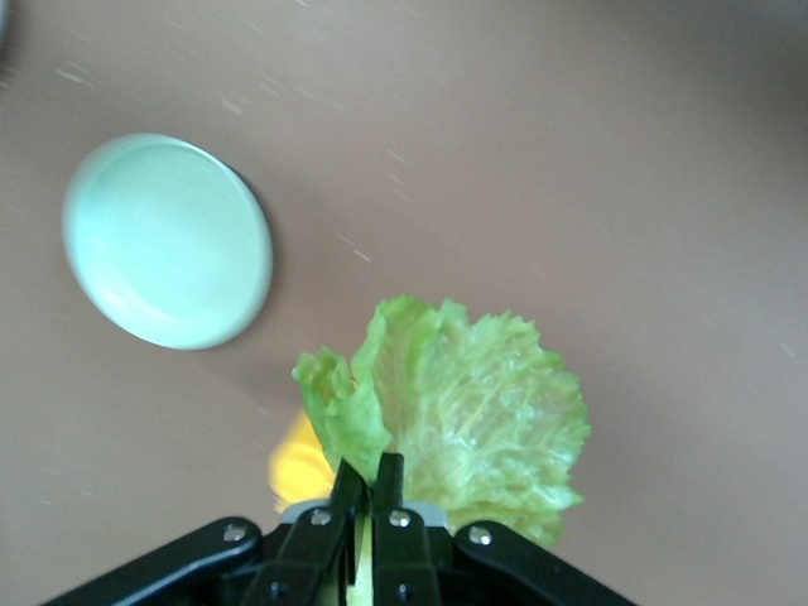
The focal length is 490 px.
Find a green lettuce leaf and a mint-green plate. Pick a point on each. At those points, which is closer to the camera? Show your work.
Green lettuce leaf: at (481, 409), depth ≈ 16.7 cm
Mint-green plate: at (167, 234), depth ≈ 47.9 cm
Depths: 16.7 < 47.9
Answer: green lettuce leaf
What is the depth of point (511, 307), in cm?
45.9
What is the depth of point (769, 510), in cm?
47.6
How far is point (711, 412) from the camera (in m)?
0.459
